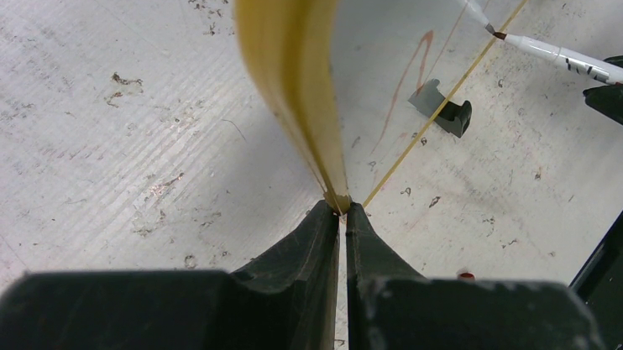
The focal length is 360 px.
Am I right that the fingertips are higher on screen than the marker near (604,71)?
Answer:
no
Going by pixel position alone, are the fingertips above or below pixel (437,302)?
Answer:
above
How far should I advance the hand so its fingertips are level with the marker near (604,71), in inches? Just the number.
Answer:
3.2
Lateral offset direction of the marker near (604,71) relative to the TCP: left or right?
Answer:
right
